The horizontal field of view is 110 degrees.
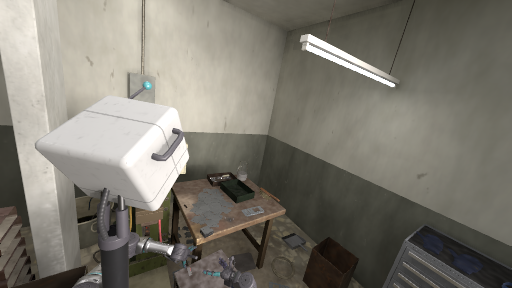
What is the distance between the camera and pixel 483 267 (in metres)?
1.144

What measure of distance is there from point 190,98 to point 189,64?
16.41 inches

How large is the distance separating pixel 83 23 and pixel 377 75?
266.4 cm

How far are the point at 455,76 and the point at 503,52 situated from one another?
0.770 feet

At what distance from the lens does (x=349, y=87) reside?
2.054 m

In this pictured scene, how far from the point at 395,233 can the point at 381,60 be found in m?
1.663

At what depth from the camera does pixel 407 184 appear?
1.620 metres

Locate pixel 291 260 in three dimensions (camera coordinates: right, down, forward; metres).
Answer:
(0.410, 1.347, 2.097)

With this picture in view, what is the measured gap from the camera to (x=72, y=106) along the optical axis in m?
1.831

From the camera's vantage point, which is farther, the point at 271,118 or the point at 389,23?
the point at 271,118

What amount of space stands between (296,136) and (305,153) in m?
0.303

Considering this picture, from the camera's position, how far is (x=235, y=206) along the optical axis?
1.637 m

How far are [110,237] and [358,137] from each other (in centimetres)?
214.8

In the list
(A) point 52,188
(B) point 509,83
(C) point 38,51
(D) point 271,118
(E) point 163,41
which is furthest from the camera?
(D) point 271,118

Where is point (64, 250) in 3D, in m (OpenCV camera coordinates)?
(-1.289, 0.717, 1.220)

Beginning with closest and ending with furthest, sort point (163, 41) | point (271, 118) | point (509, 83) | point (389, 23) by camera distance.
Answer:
point (509, 83) < point (389, 23) < point (163, 41) < point (271, 118)

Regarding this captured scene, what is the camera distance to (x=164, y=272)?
164.4cm

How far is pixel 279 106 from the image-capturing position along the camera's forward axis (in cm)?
303.6

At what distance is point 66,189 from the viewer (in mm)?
1258

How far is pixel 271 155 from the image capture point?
10.525 ft

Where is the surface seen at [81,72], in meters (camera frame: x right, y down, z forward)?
(-1.723, -0.706, 1.790)

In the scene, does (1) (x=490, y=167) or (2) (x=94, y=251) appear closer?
(1) (x=490, y=167)

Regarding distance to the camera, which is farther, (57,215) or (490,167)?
(490,167)
